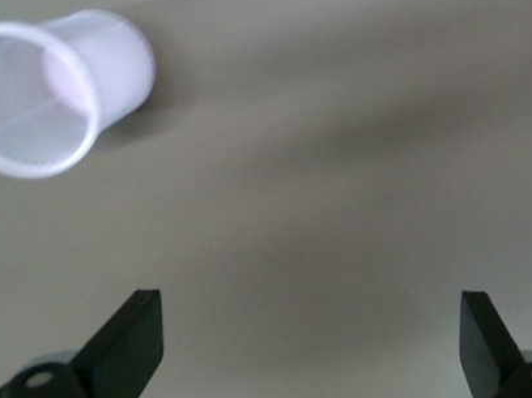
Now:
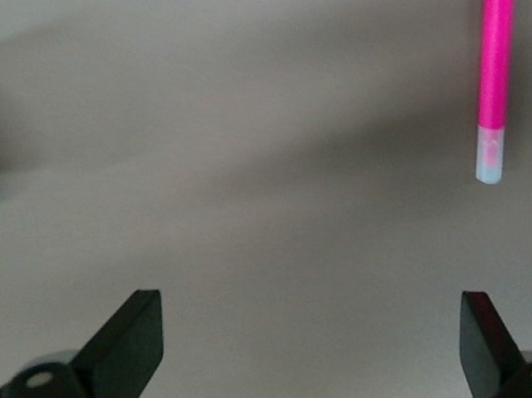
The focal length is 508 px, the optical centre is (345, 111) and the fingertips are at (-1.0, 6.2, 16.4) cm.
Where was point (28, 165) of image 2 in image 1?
[183, 103]
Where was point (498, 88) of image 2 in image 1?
out of view
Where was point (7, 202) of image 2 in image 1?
[161, 136]
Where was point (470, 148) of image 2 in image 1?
out of view
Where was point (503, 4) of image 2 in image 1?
out of view
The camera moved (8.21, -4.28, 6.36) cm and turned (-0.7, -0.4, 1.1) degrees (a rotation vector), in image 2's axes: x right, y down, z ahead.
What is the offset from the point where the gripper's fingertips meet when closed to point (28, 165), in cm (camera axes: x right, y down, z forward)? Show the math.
Same point in image 1: (183, 103)
Lens distortion: small
With the camera's turn undone = (183, 103) rotated by (0.7, 0.4, -1.1) degrees = (187, 100)
Parallax in x = 187 - 28 = 159 px
Pixels from centre = 187 - 345 = -158 px
Depth = (focal length · move right - pixels from centre · move ahead) / parallax = (508 · 8.21 - (-158) · 6.36) / 159 = (4170.68 - (-1004.88)) / 159 = 5175.56 / 159 = 32.6 cm
Right of the camera ≈ -20.6 cm
Down from the camera ≈ 3.5 cm
Offset = (right, down, depth) - fingertips = (-20.6, 3.5, 32.6) - (-1.0, 6.2, 16.4) = (-19.6, -2.7, 16.2) cm
Between the fingers? no
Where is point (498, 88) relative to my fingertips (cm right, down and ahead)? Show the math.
Same point in image 1: out of view, so can't triangulate
Depth ≈ 29.1 cm
Right of the camera = (x - centre x) · depth / focal length = (498 - 345) · 29.1 / 508 = 8.8 cm
Down from the camera = (y - centre y) · depth / focal length = (88 - 111) · 29.1 / 508 = -1.3 cm
Offset = (right, down, depth) - fingertips = (8.8, -1.3, 29.1) - (-1.0, 6.2, 16.4) = (9.8, -7.5, 12.7) cm
Between the fingers? no
